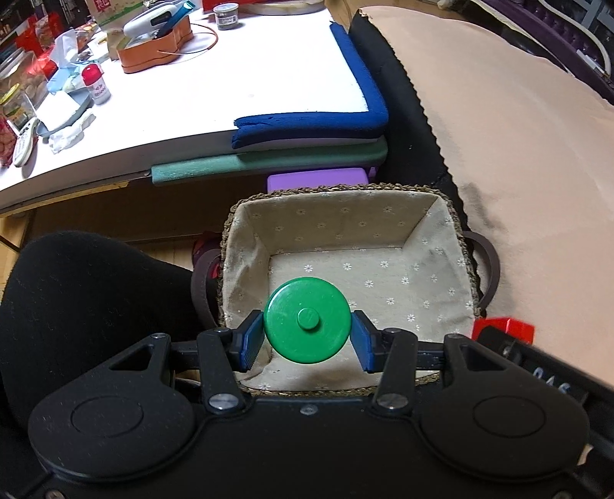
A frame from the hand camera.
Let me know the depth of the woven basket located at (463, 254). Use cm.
roughly 25.3 centimetres
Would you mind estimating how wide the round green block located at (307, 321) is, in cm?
roughly 4.1 centimetres
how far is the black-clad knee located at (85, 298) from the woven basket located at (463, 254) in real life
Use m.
roughly 0.295 metres
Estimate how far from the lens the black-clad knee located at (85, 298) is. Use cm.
roughly 9.8 centimetres
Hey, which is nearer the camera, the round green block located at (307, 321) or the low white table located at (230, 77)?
the round green block
